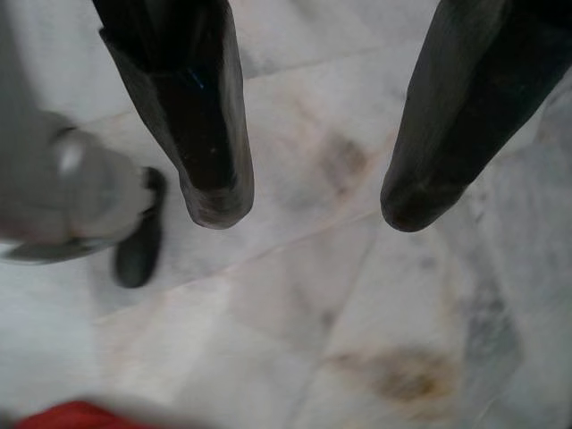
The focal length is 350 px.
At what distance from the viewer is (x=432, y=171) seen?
0.241ft

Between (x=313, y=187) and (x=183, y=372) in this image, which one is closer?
(x=183, y=372)

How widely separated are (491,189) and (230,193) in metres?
0.839

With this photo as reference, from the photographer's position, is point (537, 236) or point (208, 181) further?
point (537, 236)

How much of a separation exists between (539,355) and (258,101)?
2.667 ft

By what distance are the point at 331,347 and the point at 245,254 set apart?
217mm

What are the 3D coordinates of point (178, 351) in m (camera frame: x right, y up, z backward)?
(-0.174, -0.208, -0.549)

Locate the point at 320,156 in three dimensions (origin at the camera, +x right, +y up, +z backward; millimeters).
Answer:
(57, 113, -644)

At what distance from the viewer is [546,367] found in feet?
2.567

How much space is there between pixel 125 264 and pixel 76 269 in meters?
0.082

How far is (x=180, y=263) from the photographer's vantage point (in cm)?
56.9

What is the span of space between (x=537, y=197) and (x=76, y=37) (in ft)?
3.247

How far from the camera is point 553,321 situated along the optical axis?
2.585 feet

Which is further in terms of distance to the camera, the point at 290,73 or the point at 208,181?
the point at 290,73

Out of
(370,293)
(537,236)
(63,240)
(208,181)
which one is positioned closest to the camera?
(208,181)

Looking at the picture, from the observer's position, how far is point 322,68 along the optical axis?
0.670 meters

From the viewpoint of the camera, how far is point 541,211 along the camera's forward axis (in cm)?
80.5

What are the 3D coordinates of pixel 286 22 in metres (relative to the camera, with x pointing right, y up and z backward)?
(-0.005, 0.375, -0.667)

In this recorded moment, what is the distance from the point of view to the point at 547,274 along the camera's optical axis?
2.596 ft

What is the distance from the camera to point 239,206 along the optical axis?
0.290 ft

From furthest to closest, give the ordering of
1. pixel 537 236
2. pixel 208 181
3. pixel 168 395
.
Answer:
1. pixel 537 236
2. pixel 168 395
3. pixel 208 181

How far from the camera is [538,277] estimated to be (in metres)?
0.785

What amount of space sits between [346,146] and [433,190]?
59.9 centimetres
